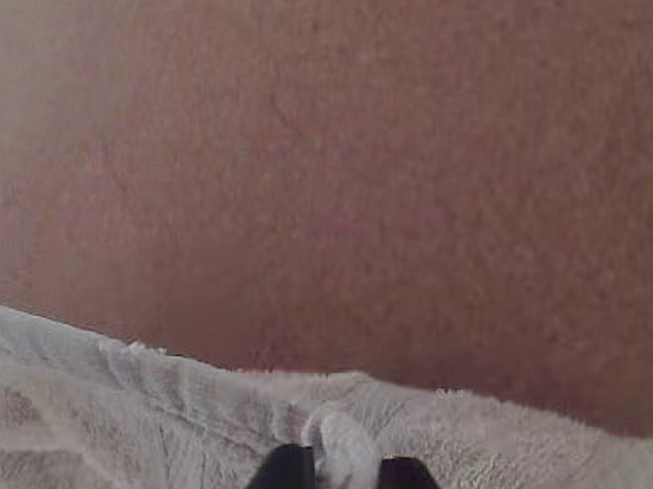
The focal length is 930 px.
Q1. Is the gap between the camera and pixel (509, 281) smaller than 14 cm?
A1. no

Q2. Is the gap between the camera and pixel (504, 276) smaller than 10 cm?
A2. no

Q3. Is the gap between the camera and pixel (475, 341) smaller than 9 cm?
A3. no

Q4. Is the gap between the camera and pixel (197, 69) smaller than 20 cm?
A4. no

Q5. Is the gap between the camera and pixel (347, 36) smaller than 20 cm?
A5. no

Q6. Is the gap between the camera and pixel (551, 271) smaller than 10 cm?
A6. no

